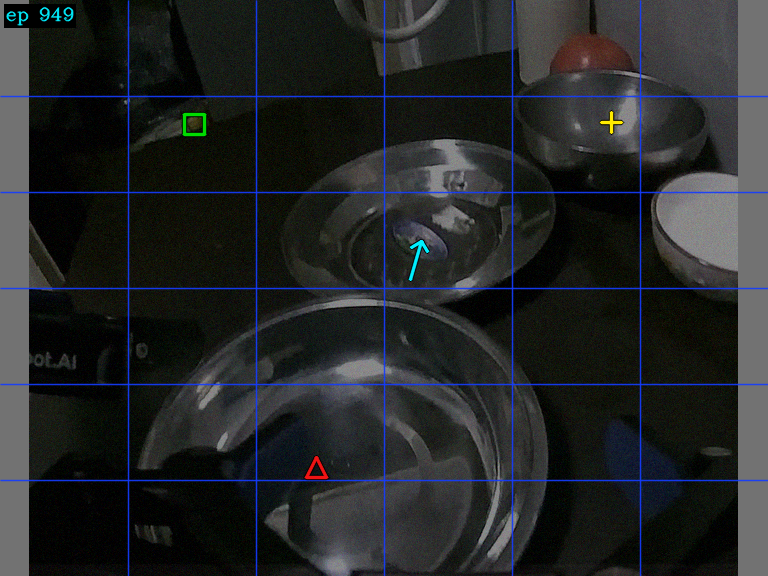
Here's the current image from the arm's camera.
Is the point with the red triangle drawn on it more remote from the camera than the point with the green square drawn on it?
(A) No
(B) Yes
A

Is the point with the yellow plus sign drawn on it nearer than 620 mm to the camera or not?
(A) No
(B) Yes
B

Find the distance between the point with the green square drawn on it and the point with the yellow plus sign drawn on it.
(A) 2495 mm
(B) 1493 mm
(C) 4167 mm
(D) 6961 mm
B

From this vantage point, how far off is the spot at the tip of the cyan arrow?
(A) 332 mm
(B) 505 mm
A

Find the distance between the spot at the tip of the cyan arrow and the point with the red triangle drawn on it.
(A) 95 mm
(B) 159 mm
B

